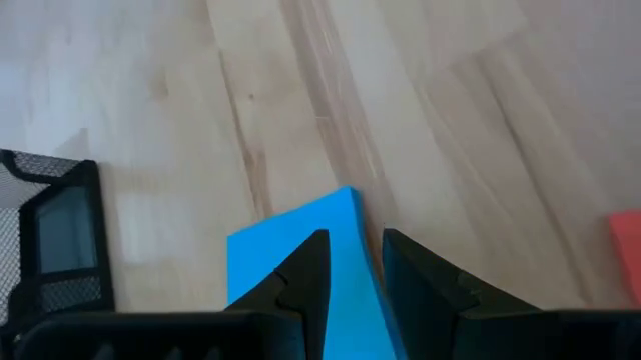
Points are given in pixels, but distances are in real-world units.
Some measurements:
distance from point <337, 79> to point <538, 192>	0.099 metres
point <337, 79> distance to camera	0.158 metres
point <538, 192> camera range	0.115 metres
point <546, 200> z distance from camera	0.114 metres
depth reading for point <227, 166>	0.184 metres
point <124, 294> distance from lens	0.214 metres
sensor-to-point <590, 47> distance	0.113 metres
